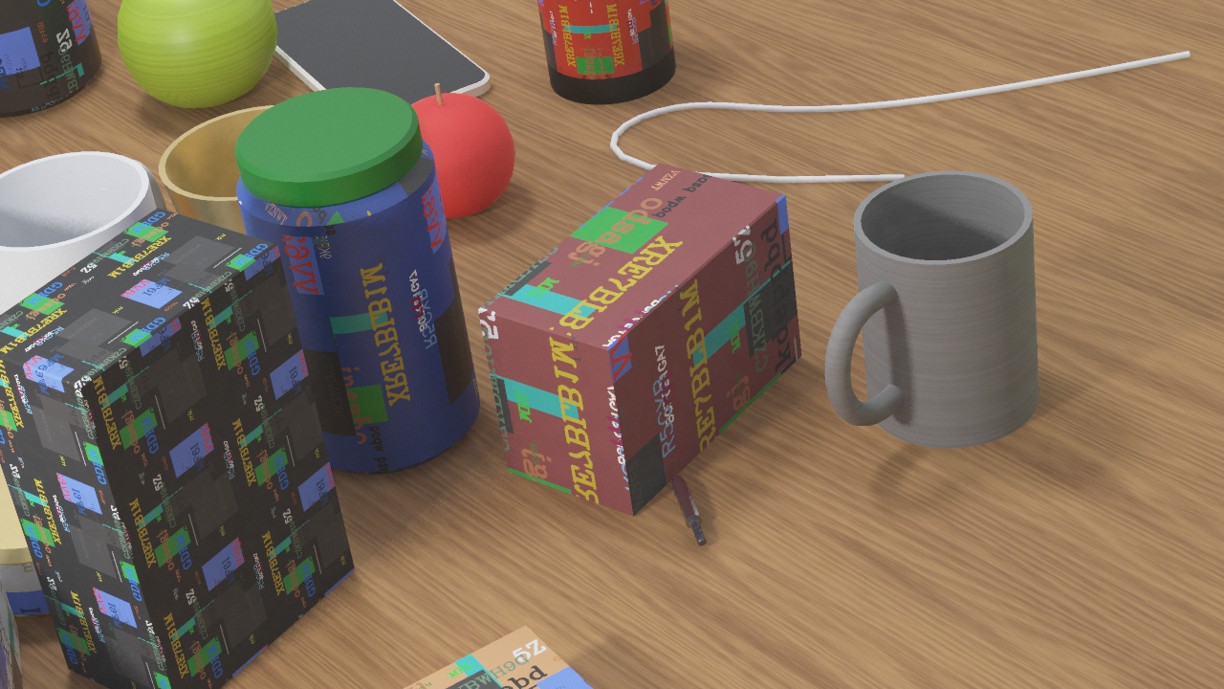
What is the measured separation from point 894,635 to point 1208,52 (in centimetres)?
46.0

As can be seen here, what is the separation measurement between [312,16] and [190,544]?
1.806ft

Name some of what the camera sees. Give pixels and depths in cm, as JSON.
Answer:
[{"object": "plug", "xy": [688, 507], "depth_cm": 95.9}, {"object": "box", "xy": [643, 336], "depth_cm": 94.1}]

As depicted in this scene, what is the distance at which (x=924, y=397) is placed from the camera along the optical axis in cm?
96.9

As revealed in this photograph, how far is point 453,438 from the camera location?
3.328 ft

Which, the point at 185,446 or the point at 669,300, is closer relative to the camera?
the point at 185,446

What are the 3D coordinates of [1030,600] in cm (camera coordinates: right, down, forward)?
(15.4, 9.4, 89.9)

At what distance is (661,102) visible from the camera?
125.0cm

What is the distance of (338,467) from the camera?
1011 mm

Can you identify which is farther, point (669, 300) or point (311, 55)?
point (311, 55)

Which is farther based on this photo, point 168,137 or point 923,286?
point 168,137

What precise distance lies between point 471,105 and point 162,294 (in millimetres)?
326

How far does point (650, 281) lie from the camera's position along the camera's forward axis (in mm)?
958

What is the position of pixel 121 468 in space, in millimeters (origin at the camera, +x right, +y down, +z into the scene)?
(-169, 43, 842)

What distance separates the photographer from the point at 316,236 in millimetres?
943

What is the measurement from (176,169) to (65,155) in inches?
2.51

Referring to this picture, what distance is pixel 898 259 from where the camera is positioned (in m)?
0.94

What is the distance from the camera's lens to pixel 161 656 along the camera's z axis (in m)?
0.88
